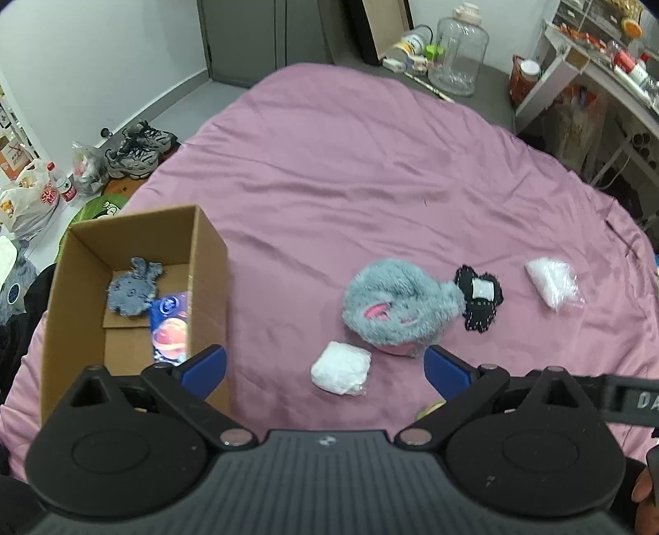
> depth of the point at (375, 41)
(in millimetres)
550mm.
> For the log: distance between the point at (349, 189) and the point at (218, 296) in millimetres?
195mm.
> What's the straight distance from the point at (208, 248) over to the point at (375, 41) in millimetres?
638mm.
> What margin of depth does the point at (524, 168) have over the point at (208, 248) in millimetres?
152mm.
